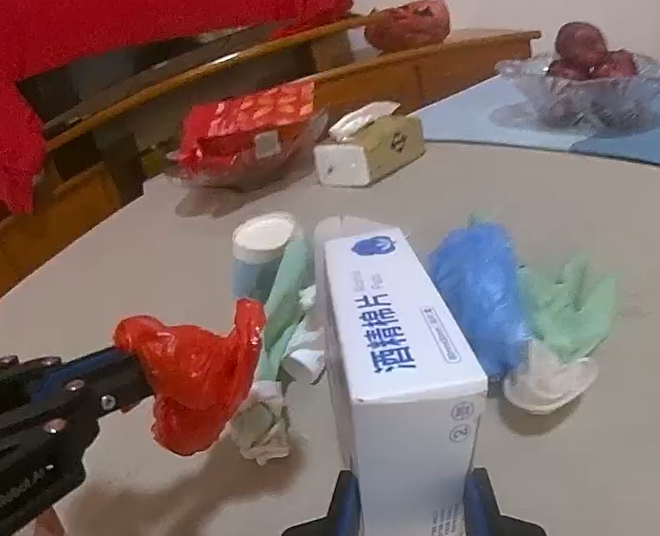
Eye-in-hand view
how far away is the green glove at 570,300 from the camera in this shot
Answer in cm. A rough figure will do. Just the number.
28
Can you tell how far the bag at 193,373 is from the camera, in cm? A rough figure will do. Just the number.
17
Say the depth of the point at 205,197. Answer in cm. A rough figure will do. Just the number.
78
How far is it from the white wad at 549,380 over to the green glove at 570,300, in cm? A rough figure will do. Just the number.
9
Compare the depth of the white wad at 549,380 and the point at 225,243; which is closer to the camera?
white wad at 549,380
